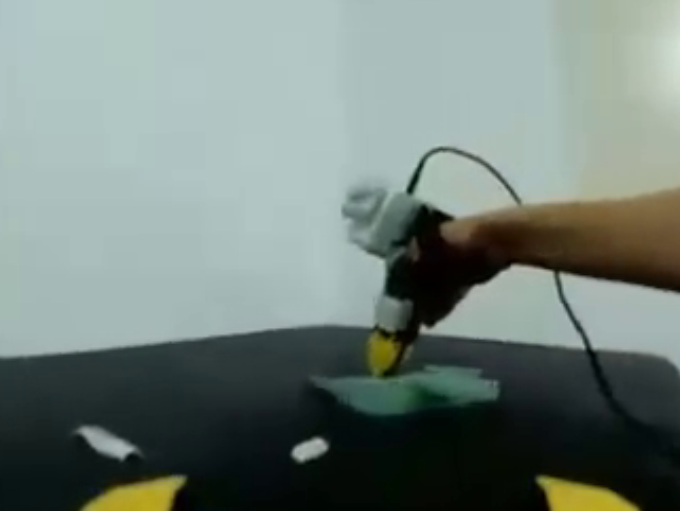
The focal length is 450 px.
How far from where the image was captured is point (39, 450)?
0.213 m

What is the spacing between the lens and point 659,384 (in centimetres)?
39.8

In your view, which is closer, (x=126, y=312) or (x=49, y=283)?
(x=49, y=283)

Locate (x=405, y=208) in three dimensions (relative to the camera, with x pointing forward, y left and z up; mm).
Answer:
(363, -54, 39)

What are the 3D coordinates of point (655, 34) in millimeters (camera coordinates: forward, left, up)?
(598, -580, 422)

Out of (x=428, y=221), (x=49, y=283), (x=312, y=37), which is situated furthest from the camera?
(x=312, y=37)

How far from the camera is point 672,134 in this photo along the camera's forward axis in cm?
59.6

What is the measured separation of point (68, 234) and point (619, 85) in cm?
91.5

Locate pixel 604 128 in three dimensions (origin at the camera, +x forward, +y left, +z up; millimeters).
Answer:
(666, -466, 232)

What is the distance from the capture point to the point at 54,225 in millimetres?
491

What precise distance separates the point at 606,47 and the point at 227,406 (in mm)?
841

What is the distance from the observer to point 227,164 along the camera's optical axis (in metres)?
0.729

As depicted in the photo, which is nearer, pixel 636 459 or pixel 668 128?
pixel 636 459

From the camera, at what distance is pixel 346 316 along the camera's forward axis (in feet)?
3.088

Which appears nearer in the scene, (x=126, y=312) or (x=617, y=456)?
(x=617, y=456)

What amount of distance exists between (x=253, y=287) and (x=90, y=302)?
1.018ft

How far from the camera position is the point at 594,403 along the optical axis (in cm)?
35.9

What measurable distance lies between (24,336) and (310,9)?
2.735ft

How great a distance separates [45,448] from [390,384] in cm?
29.8

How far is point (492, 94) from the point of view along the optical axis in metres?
0.782

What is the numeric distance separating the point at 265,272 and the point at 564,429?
1.993ft

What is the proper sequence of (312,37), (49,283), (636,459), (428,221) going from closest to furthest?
(636,459), (428,221), (49,283), (312,37)

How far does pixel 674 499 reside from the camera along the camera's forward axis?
0.534ft
